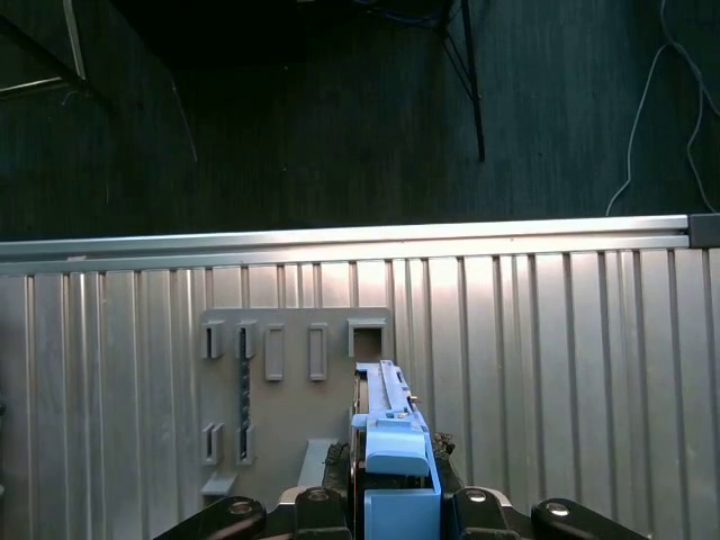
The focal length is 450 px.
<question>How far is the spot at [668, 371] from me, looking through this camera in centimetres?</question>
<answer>about 49.1 cm</answer>
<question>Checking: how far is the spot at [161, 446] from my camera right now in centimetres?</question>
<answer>about 48.2 cm</answer>
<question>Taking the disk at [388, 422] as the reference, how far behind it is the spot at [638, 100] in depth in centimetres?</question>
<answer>about 118.4 cm</answer>
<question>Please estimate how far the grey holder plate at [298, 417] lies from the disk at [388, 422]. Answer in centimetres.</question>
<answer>about 35.5 cm</answer>
